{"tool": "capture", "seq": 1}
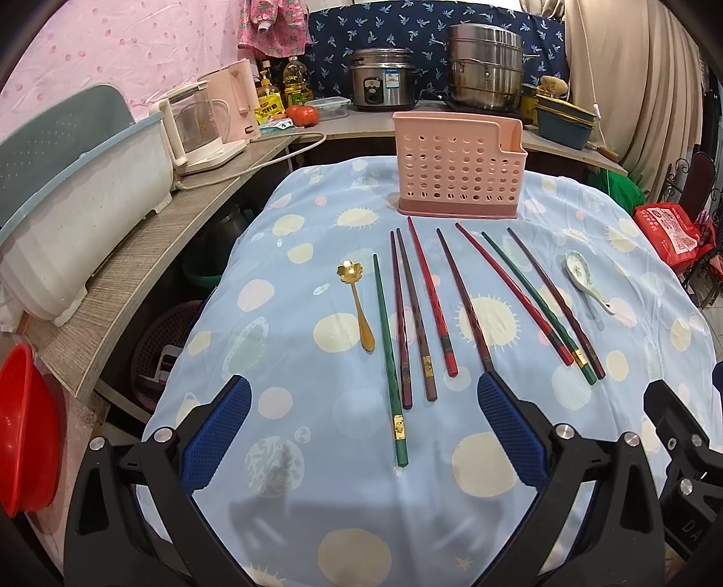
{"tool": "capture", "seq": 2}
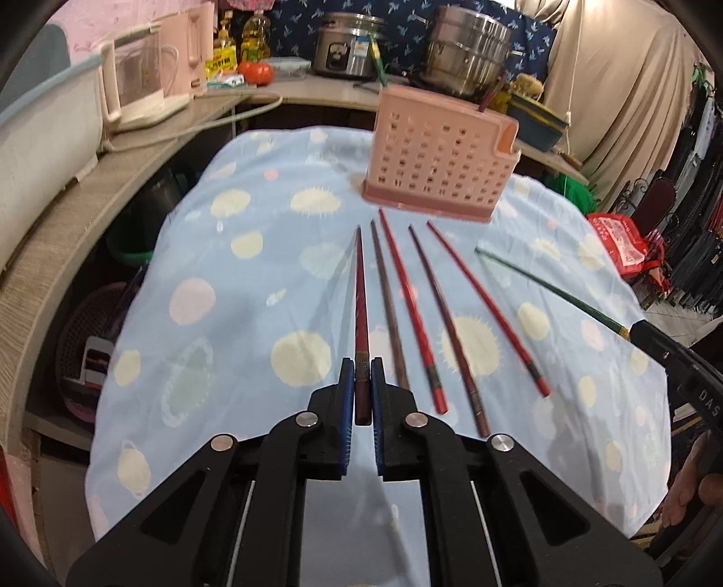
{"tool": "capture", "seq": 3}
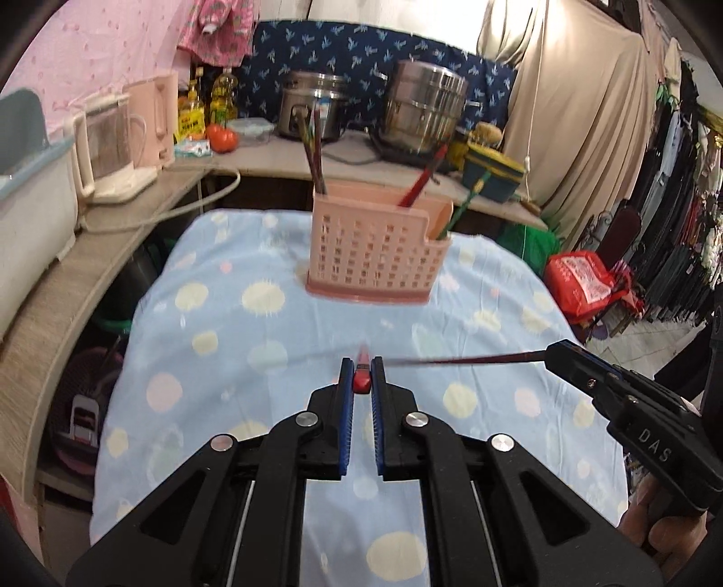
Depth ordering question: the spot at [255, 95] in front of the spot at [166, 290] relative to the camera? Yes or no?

No

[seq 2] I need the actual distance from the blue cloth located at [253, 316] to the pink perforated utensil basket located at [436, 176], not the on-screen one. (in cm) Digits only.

25.5

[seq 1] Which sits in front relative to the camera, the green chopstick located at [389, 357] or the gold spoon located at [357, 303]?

green chopstick

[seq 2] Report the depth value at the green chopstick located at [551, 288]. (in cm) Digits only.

29.7

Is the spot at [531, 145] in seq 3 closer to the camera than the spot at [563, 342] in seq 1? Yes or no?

No

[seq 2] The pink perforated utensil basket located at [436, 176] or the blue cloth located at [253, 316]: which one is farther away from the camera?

pink perforated utensil basket

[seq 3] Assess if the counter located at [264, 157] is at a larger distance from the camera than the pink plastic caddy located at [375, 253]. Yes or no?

Yes

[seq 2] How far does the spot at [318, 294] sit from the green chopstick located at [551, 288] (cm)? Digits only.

28.5

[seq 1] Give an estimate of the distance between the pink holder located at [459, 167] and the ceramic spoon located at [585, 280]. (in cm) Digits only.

22.1

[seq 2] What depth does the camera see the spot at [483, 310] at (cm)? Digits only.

26.1

